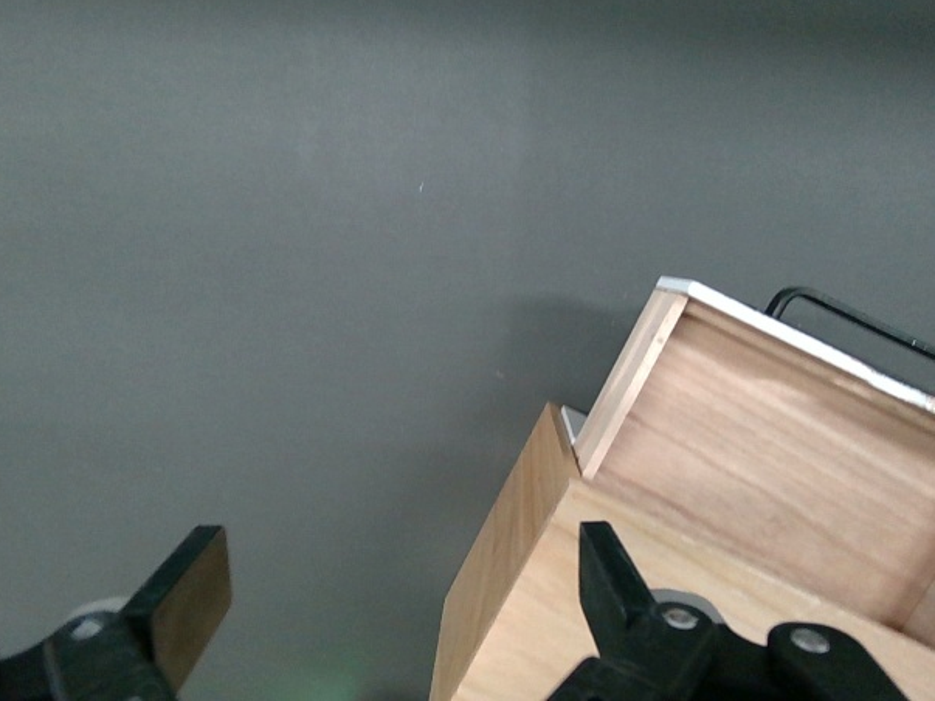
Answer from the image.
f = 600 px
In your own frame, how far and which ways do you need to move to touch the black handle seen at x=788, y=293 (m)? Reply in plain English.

The TCP reaches the black handle seen at x=788, y=293 after a tool-frame translation of 0.264 m to the right, 0.068 m up and 0.284 m forward.

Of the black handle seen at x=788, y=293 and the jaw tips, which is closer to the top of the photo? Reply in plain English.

The black handle seen at x=788, y=293 is closer to the top edge than the jaw tips.

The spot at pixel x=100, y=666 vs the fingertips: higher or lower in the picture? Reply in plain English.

In the picture, the spot at pixel x=100, y=666 appears lower than the fingertips.

